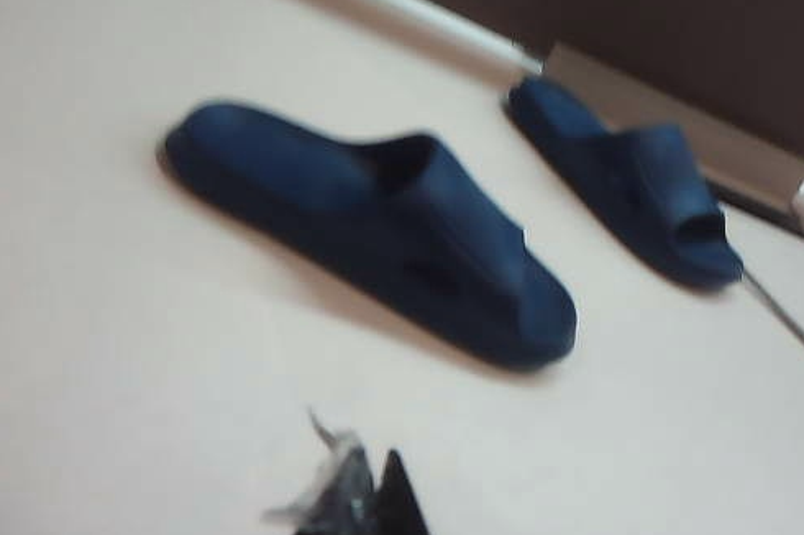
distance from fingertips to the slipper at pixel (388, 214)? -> 33.1cm
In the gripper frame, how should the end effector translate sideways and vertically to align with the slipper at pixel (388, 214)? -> left: 2.6cm, down: 14.4cm
